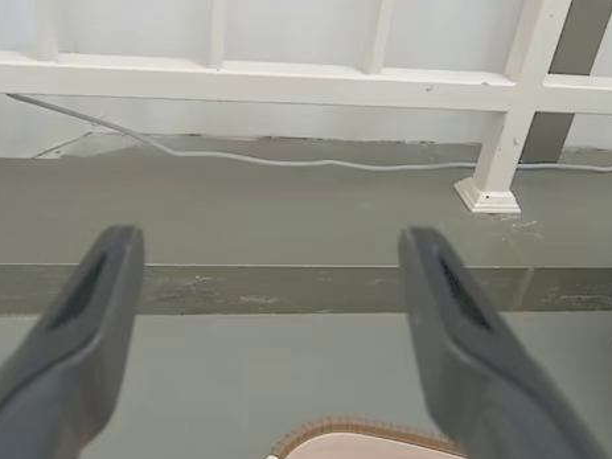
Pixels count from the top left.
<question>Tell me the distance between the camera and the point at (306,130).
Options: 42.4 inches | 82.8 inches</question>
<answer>42.4 inches</answer>
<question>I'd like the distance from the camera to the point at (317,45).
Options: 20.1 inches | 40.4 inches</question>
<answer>40.4 inches</answer>
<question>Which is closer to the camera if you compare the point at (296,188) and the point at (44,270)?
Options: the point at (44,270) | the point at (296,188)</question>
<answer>the point at (44,270)</answer>
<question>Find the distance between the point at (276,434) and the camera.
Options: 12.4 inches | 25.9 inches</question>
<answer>25.9 inches</answer>
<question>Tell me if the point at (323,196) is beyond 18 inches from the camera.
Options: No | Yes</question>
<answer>Yes</answer>
